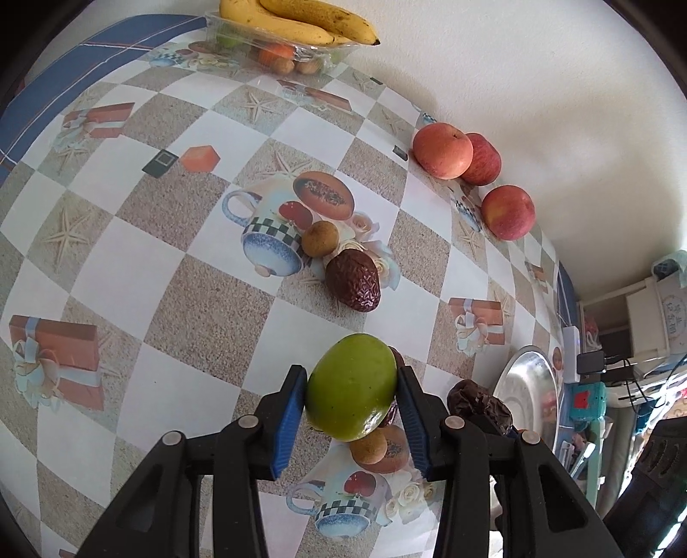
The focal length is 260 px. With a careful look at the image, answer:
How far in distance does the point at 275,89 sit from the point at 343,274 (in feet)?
0.711

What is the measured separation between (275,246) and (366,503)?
7.58 inches

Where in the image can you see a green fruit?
(351, 389)

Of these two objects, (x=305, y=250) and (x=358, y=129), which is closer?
(x=305, y=250)

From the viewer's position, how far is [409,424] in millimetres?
90

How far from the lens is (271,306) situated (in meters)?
0.157

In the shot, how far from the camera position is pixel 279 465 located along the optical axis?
6.7cm

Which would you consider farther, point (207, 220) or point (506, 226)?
point (506, 226)

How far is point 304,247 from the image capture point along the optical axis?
0.168 m

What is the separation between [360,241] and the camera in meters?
0.199

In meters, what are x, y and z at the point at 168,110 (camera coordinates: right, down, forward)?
(-0.152, -0.163, 0.139)

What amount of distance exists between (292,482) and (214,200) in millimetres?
189

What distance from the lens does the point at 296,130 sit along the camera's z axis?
0.635ft

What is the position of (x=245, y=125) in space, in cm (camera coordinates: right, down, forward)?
(-8.5, -14.8, 17.2)

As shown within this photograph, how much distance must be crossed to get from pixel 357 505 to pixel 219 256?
0.193 m

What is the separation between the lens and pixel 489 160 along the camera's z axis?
27.1 centimetres

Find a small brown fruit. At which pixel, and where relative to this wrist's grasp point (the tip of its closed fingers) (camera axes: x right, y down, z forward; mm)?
(320,238), offset (-17, -75, 32)

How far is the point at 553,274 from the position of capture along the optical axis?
0.410m

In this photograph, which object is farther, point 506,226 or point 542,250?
point 542,250
